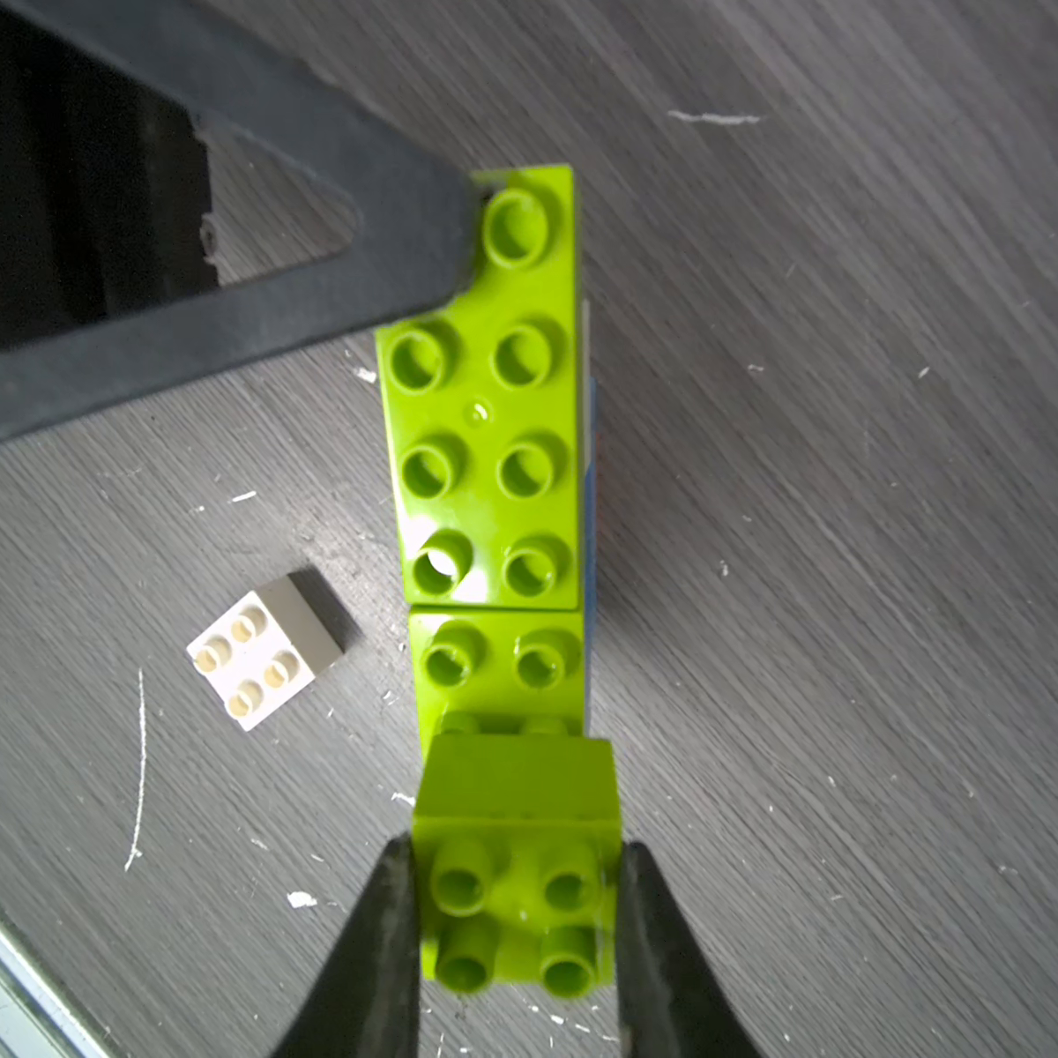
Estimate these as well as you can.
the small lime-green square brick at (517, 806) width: 3 centimetres
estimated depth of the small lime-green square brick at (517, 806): 9 centimetres
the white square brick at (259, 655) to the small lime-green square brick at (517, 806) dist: 12 centimetres
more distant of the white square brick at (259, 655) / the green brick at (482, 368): the white square brick
